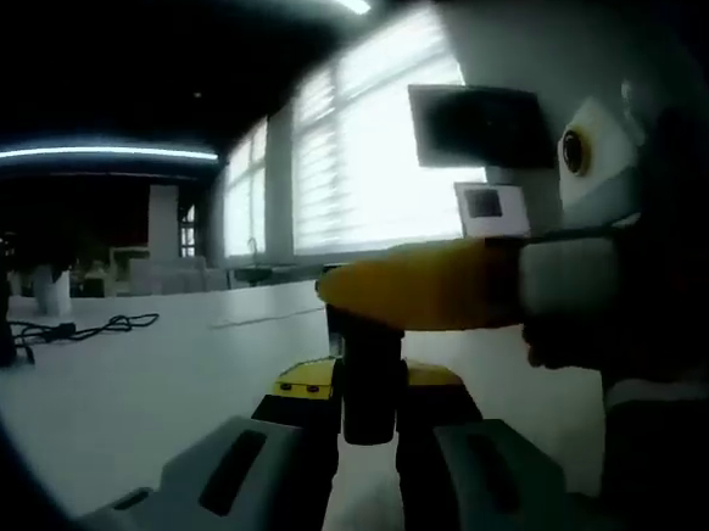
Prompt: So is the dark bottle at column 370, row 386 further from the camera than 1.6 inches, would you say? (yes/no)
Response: Yes.

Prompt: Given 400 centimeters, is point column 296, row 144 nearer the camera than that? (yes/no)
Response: Yes.

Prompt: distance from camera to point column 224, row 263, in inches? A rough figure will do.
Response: 150 inches.

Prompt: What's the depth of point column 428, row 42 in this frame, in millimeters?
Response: 1160 millimeters.

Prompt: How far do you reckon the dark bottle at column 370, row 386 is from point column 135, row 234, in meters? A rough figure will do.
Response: 5.24 meters.

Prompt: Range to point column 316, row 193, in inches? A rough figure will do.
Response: 81 inches.

